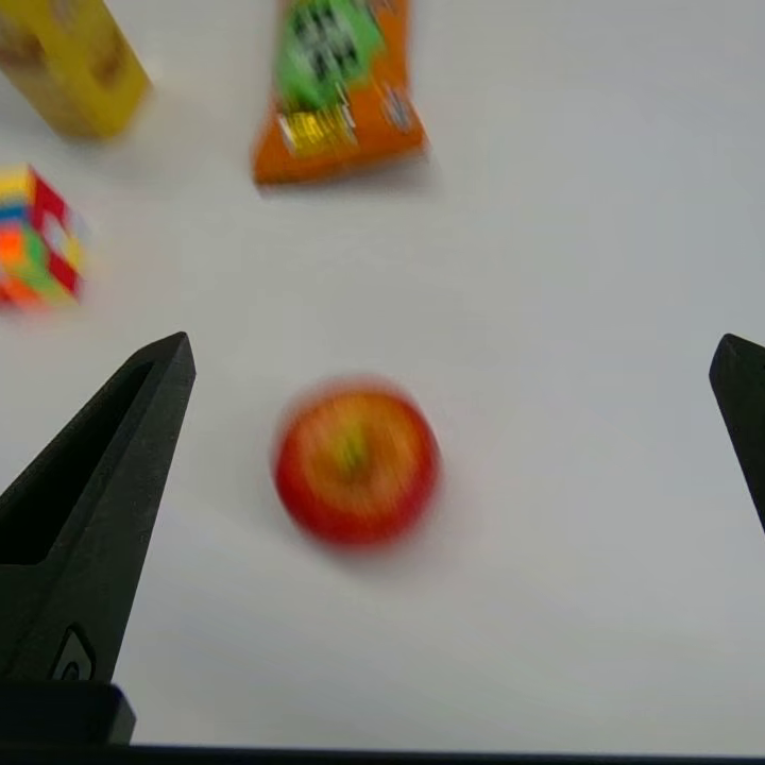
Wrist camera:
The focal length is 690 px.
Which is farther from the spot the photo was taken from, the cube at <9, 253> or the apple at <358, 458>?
cube

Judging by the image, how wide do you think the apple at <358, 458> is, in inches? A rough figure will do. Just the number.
3

